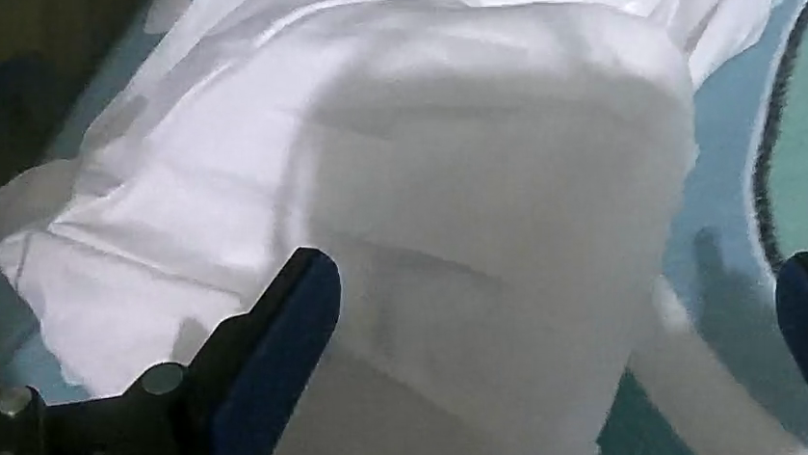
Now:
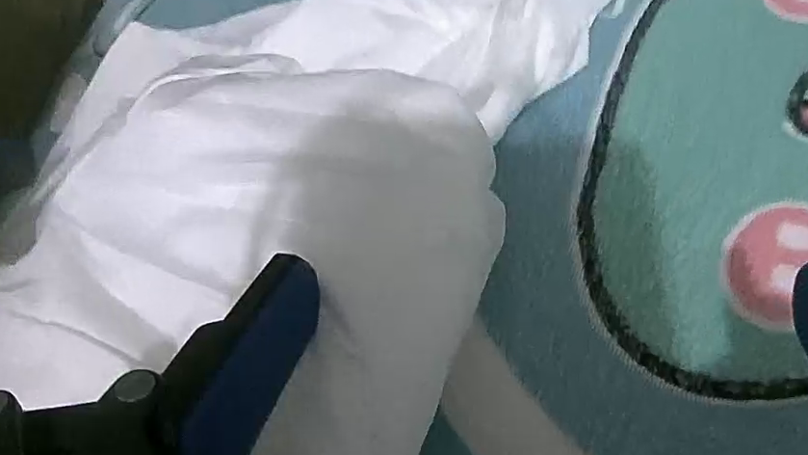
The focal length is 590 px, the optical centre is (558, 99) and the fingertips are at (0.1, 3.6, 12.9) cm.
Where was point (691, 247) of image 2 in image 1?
out of view
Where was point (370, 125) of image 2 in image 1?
[588, 63]
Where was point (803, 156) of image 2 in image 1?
out of view
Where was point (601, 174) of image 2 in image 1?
[774, 148]
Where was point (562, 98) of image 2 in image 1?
[735, 74]
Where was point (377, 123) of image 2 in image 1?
[596, 62]
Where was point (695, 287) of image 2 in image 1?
out of view
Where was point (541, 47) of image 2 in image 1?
[721, 25]
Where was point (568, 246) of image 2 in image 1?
[744, 210]
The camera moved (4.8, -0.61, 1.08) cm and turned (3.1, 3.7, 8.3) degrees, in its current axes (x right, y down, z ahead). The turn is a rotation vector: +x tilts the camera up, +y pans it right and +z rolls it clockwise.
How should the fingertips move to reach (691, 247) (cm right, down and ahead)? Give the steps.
In image 1: out of view, so can't triangulate
Depth ≈ 15.3 cm
Right of the camera ≈ 3.6 cm
Down from the camera ≈ 4.0 cm
From the fingertips = (right, down, depth) - fingertips = (3.6, 4.0, 15.3) - (0.1, 3.6, 12.9) = (3.5, 0.4, 2.4) cm
Between the fingers? no
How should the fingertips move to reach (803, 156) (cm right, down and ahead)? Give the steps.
In image 1: out of view, so can't triangulate
Depth ≈ 16.2 cm
Right of the camera ≈ 7.2 cm
Down from the camera ≈ 1.7 cm
From the fingertips = (right, down, depth) - fingertips = (7.2, 1.7, 16.2) - (0.1, 3.6, 12.9) = (7.1, -1.9, 3.3) cm
Between the fingers? no
